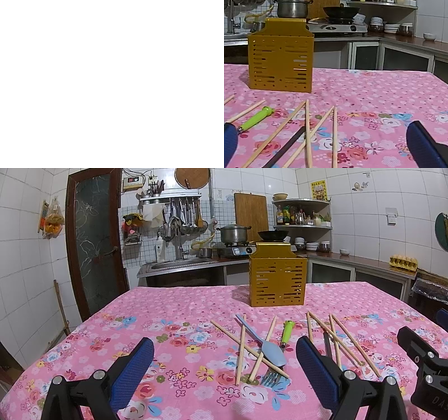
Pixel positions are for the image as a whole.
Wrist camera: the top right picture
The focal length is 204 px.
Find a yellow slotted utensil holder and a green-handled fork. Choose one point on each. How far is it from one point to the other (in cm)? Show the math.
Yellow slotted utensil holder: pixel (281, 60), depth: about 45.6 cm
Green-handled fork: pixel (253, 118), depth: about 32.4 cm
Offset in the image plane: about 10.4 cm
Depth offset = 45.6 - 32.4 = 13.2 cm
Straight-line distance = sqrt(offset in the image plane^2 + depth offset^2) = sqrt(10.4^2 + 13.2^2) = 16.8 cm
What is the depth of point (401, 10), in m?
2.06
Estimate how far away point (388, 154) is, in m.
0.26
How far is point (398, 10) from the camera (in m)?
2.09
